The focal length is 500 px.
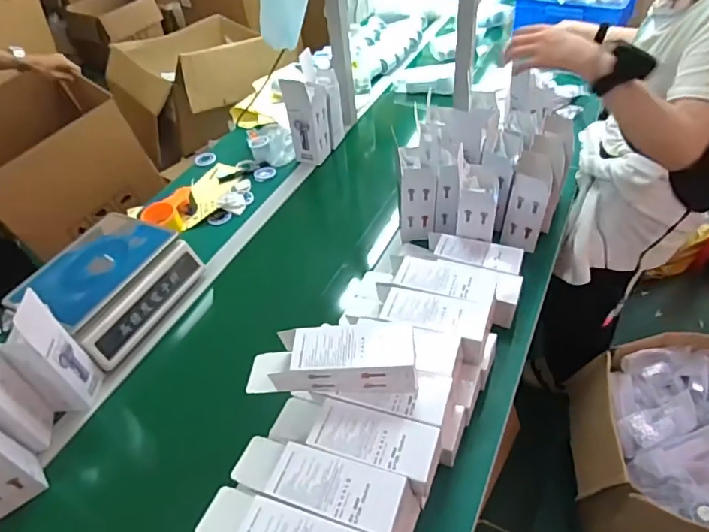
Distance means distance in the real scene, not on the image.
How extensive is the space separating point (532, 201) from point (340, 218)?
702 millimetres

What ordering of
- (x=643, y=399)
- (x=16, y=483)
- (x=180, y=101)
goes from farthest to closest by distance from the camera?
(x=180, y=101)
(x=643, y=399)
(x=16, y=483)

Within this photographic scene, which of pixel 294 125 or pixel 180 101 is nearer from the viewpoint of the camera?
pixel 294 125

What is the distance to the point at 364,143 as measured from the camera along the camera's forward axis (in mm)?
1714

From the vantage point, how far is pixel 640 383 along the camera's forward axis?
1194 mm

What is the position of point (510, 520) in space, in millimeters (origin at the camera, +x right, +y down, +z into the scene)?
(423, 690, 1362)

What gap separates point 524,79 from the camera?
117.3 cm

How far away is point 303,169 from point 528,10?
3.419 ft

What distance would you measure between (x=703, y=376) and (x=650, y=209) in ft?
1.57

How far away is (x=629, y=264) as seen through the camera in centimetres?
108.1

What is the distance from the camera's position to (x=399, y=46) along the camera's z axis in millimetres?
1772

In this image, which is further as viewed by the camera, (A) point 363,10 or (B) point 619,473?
(A) point 363,10

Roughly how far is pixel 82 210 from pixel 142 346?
0.57 meters

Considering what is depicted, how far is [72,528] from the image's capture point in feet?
2.93

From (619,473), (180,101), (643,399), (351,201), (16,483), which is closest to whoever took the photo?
(16,483)

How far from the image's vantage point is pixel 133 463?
1.05 metres

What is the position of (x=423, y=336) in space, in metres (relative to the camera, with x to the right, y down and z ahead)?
(0.102, 0.104, 0.745)

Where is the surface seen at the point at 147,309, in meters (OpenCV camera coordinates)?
(-0.395, 0.084, 0.970)

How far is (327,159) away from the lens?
4.544 feet

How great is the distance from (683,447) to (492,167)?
744mm

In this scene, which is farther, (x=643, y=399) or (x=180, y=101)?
(x=180, y=101)

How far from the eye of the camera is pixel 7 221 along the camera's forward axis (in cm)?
124.6

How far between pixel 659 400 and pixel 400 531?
2.751 ft
